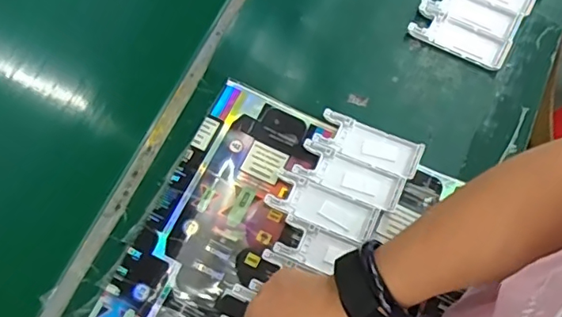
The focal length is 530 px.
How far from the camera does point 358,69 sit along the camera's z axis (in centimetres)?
57.3

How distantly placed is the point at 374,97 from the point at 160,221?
256mm

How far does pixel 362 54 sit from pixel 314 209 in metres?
0.185

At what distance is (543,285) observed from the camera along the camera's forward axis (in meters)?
0.250

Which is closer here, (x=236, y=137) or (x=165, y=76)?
(x=236, y=137)

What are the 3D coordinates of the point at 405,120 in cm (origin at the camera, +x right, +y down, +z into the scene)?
(13.1, -3.9, 55.5)

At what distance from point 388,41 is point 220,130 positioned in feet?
0.695

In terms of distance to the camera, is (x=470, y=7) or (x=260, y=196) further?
(x=470, y=7)

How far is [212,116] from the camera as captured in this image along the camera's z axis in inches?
21.73

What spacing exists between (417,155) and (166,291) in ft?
0.900

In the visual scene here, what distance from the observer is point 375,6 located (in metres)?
0.606

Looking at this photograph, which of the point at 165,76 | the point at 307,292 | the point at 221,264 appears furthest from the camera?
the point at 165,76

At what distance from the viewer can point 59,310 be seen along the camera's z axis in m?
0.480

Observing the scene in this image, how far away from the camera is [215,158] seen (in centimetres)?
53.5

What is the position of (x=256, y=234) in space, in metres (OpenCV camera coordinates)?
(-0.023, 0.073, 0.511)

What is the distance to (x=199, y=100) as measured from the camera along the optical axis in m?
0.560

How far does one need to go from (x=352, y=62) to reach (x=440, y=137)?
12.4 cm

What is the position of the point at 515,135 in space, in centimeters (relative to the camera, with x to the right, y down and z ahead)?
(24.0, -2.4, 54.0)

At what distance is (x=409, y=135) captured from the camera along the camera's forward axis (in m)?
0.544

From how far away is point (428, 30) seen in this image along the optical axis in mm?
589

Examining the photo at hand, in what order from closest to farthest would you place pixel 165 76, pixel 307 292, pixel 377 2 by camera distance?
pixel 307 292 → pixel 377 2 → pixel 165 76

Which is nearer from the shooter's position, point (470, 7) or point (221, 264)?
point (221, 264)

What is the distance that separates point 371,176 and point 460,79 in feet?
0.499
